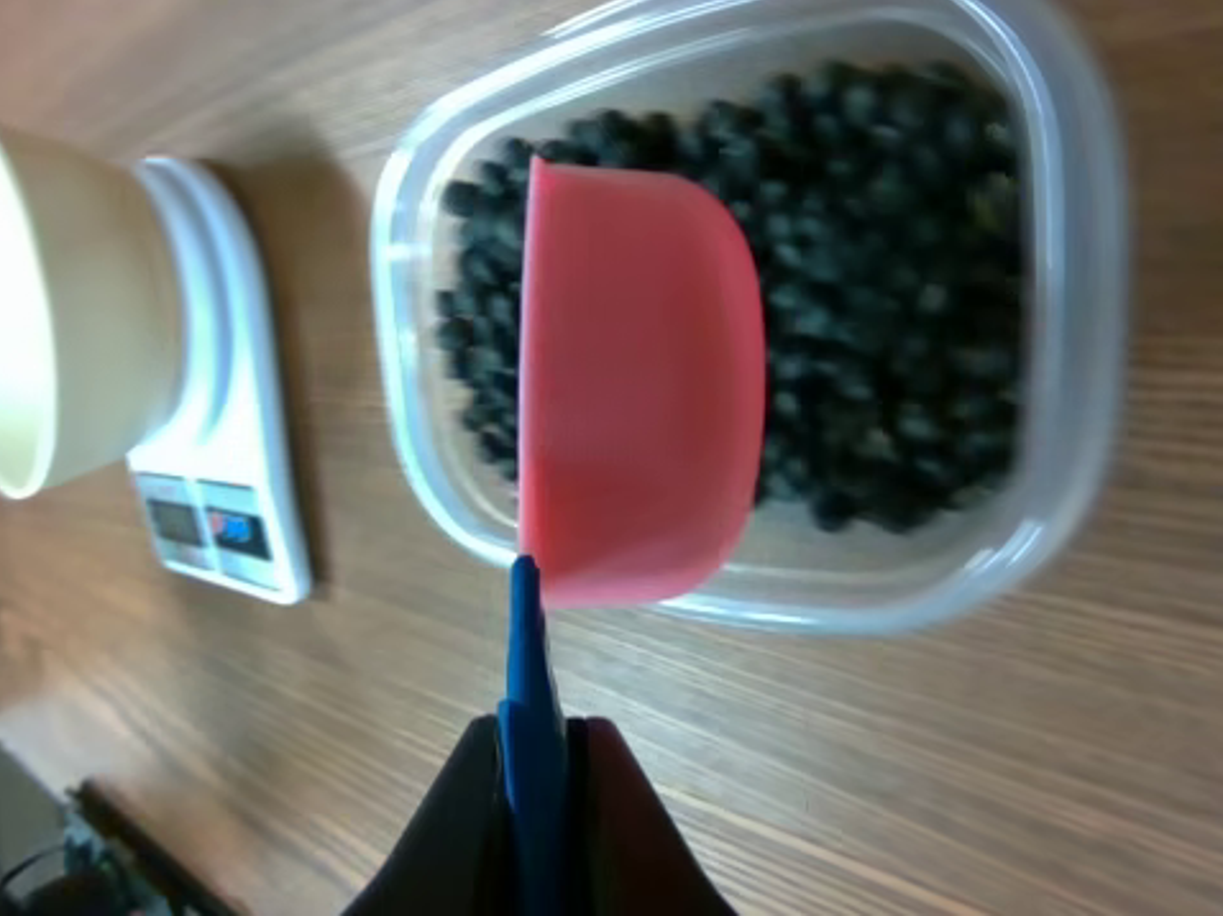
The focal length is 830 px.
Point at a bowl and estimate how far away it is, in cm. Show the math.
Location: (39, 246)
Edges: (7, 128), (92, 468)
Size in pixels = √((92 - 7)² + (468 - 128)²) = 350 px
Real size ≈ 14.1 cm
Depth = focal length · real size / size in pixels = 830 · 14.1 / 350 = 33.4 cm
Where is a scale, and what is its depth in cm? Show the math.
Location: (211, 469)
Edges: (164, 159), (229, 586)
Size in pixels = √((229 - 164)² + (586 - 159)²) = 432 px
Real size ≈ 21.6 cm
Depth = focal length · real size / size in pixels = 830 · 21.6 / 432 = 41.5 cm
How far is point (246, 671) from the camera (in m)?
0.49
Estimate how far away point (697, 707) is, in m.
0.27
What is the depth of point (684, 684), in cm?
26.8
